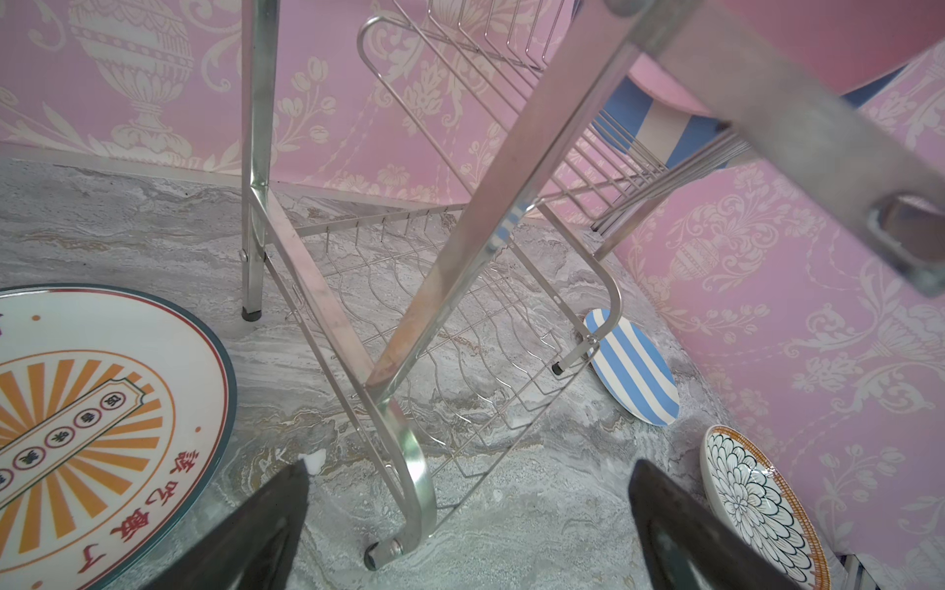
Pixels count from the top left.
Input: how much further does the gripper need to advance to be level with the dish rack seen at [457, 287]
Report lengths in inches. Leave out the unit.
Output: 1.4
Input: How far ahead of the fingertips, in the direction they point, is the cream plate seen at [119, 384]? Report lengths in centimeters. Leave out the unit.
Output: 12.3
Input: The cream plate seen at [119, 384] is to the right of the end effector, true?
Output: No
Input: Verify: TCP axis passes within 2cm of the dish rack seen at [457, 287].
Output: No
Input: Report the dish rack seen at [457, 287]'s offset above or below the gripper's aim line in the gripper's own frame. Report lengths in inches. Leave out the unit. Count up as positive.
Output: 1.5
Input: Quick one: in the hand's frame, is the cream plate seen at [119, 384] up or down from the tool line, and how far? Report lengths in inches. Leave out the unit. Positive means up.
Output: -3.0
